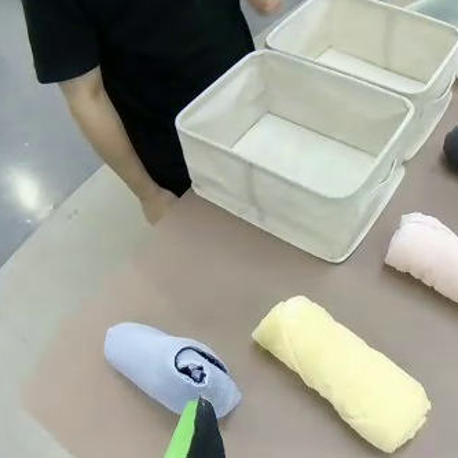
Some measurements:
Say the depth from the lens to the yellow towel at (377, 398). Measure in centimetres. 53.2 centimetres
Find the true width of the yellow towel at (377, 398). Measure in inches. 3.1 inches
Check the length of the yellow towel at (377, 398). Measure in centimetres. 21.8 centimetres
